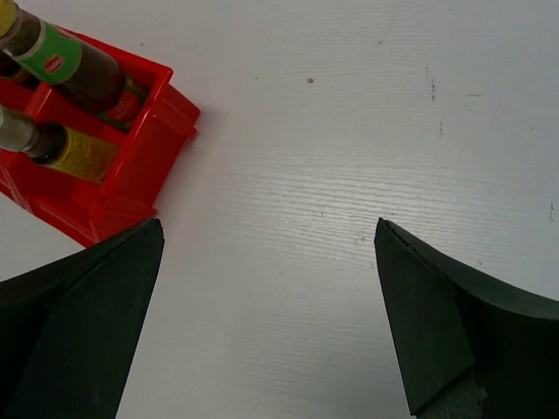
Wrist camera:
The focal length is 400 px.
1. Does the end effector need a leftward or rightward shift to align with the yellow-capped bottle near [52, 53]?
left
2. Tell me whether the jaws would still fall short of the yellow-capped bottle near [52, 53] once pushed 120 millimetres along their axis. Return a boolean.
True
